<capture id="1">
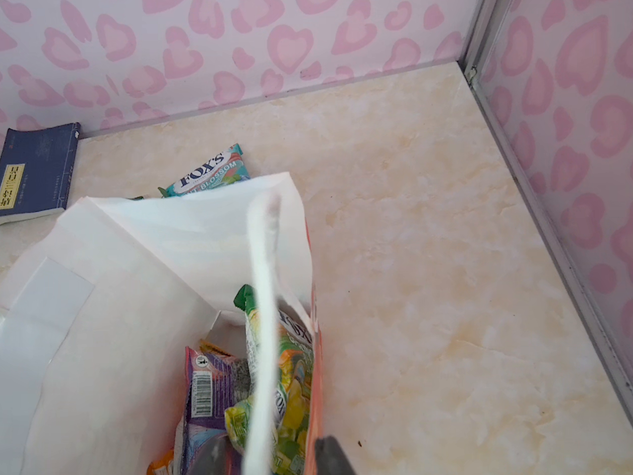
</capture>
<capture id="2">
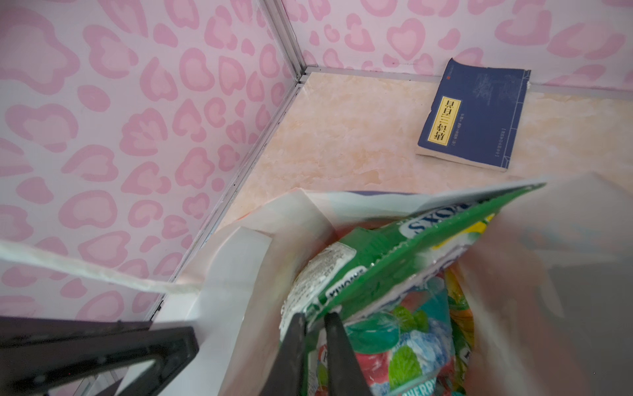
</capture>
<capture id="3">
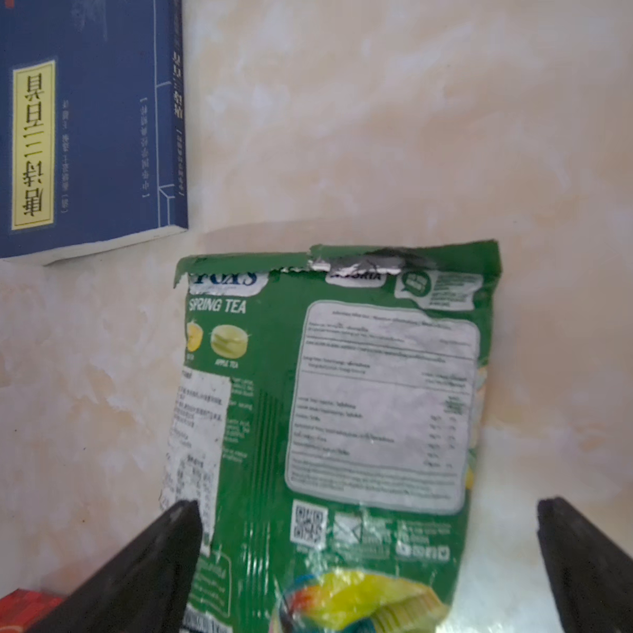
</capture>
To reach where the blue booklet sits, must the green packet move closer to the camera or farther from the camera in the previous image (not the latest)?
farther

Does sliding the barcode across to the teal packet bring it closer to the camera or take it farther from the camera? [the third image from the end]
farther

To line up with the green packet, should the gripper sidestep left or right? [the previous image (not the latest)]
right

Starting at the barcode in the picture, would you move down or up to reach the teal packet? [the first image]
up

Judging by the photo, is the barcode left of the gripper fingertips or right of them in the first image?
left

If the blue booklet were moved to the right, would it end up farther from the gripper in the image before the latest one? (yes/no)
yes

